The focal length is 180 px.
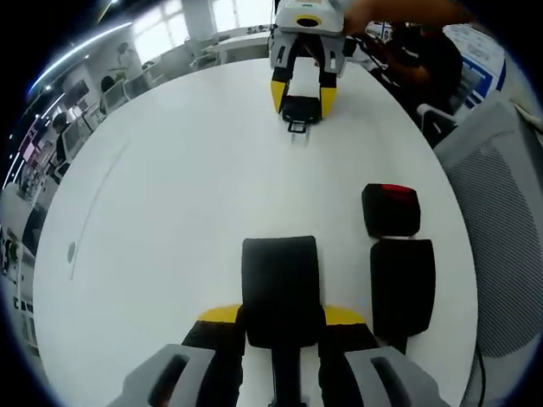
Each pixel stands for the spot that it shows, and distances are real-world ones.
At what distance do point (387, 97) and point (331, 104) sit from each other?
0.203 meters

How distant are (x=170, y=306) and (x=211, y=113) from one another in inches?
10.98

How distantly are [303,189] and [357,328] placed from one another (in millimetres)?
129

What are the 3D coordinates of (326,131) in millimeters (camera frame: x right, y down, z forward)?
(69, -94, 217)

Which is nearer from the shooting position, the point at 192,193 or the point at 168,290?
the point at 168,290

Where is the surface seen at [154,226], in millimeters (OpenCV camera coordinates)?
(-125, 22, 165)

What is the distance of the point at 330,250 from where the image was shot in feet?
0.457

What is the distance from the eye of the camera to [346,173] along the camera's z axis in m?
0.179

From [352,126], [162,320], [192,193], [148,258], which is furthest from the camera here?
[352,126]

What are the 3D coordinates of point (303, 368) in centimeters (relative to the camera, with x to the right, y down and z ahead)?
(2.2, 12.0, 9.2)

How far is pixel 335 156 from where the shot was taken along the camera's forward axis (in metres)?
0.192

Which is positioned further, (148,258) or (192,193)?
(192,193)

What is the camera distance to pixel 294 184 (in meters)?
0.176

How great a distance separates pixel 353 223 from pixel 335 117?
0.168m

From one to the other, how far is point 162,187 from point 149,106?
366 mm

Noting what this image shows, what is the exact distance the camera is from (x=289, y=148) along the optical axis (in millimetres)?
203

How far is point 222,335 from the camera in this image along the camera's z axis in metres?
0.066

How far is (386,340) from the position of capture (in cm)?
8.3

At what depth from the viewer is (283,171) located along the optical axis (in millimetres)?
186

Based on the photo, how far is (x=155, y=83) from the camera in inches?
64.27

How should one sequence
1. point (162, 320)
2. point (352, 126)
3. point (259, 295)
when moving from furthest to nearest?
point (352, 126)
point (162, 320)
point (259, 295)

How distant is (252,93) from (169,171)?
20.5 centimetres

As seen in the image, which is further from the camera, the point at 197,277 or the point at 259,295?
the point at 197,277
